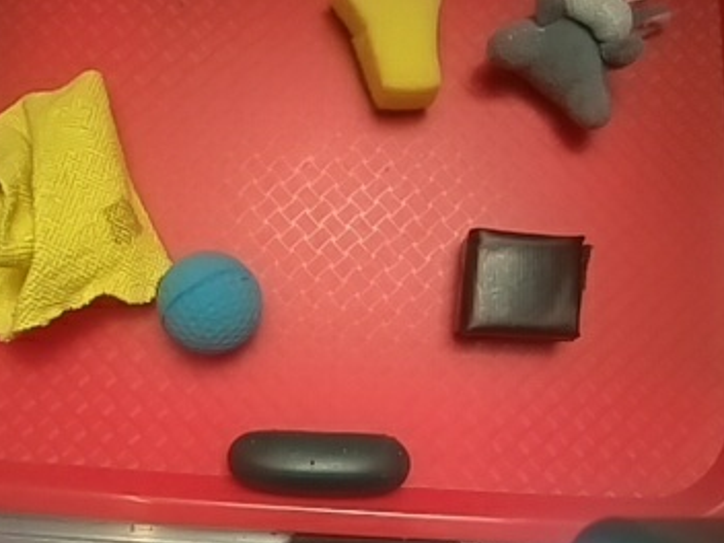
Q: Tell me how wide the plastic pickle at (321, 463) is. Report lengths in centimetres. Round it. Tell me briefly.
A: The physical width of the plastic pickle at (321, 463) comes out to 2 centimetres.
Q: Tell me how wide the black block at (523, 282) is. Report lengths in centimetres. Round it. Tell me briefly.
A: The physical width of the black block at (523, 282) comes out to 5 centimetres.
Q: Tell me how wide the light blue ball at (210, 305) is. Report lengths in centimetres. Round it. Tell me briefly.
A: The physical width of the light blue ball at (210, 305) comes out to 4 centimetres.
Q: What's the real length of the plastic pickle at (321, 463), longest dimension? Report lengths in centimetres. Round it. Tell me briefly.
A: The longest side of the plastic pickle at (321, 463) is approximately 7 centimetres.
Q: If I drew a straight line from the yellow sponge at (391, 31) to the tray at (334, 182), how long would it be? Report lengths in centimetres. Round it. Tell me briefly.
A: The distance separating the yellow sponge at (391, 31) and the tray at (334, 182) is roughly 7 centimetres.
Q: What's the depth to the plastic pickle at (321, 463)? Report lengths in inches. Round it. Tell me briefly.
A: From the lens, the plastic pickle at (321, 463) is about 10 inches away.
